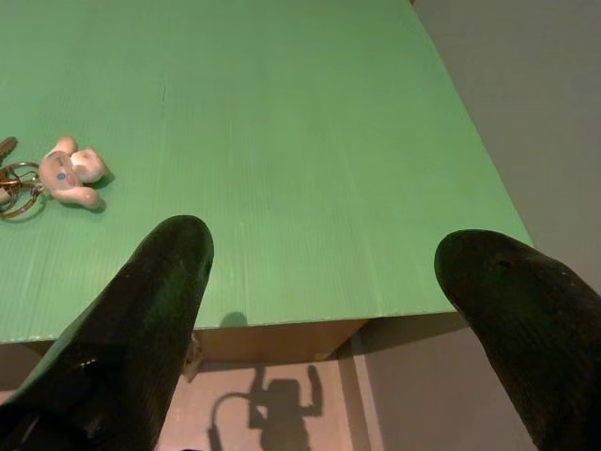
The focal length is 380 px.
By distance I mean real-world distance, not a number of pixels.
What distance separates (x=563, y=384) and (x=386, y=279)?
0.196 meters

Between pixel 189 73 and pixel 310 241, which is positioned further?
pixel 189 73

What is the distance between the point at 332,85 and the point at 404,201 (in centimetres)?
14.0

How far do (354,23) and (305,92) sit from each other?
0.150 metres

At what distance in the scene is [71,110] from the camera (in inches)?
11.37

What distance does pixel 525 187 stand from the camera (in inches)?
12.36

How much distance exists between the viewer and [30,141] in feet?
0.873

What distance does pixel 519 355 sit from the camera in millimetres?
72

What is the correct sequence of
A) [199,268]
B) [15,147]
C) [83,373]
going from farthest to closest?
[15,147] > [199,268] > [83,373]

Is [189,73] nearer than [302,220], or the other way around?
[302,220]

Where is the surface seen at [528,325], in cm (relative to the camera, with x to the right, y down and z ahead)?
(4.2, 1.9, 7.0)

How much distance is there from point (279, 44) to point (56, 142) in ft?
0.749

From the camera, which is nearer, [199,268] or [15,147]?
[199,268]

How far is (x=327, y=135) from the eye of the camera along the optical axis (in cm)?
32.4

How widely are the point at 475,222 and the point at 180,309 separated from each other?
0.282 metres

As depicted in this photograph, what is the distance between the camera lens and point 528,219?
1.019 feet

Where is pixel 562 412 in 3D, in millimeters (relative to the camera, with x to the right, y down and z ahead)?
(43, 31, 63)

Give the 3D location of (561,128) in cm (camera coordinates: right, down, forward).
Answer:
(19.6, -7.1, 28.4)

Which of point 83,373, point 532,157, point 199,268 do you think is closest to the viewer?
point 83,373

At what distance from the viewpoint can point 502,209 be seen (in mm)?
320

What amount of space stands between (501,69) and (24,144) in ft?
1.284

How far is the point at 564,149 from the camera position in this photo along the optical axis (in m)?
0.281

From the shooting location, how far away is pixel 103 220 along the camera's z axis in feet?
0.795
